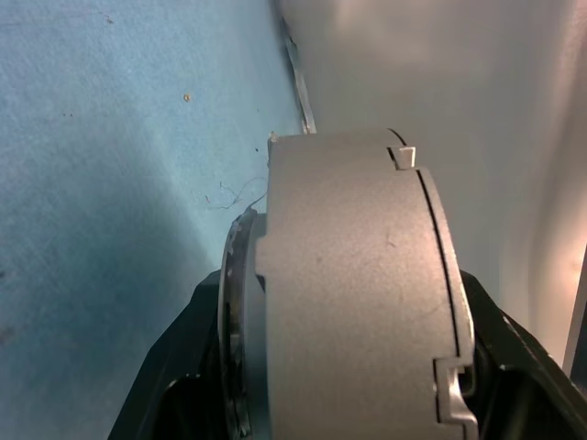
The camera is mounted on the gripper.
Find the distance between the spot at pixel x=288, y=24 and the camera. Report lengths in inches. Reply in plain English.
Measured from the camera, the spot at pixel x=288, y=24 is 19.0 inches away.
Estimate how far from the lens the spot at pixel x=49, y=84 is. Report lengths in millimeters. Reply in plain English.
Measured from the camera, the spot at pixel x=49, y=84 is 116 millimeters away.
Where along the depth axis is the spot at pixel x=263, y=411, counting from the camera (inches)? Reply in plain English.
Relative to the camera, the spot at pixel x=263, y=411 sits at a depth of 2.6 inches.
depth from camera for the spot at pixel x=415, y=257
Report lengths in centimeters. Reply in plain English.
From where the picture was taken, the spot at pixel x=415, y=257 is about 6.3 centimeters away.
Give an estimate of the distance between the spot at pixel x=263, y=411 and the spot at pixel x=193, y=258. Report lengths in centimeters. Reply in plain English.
Between the spot at pixel x=263, y=411 and the spot at pixel x=193, y=258, the distance is 13.0 centimeters.
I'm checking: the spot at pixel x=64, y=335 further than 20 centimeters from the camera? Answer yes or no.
No
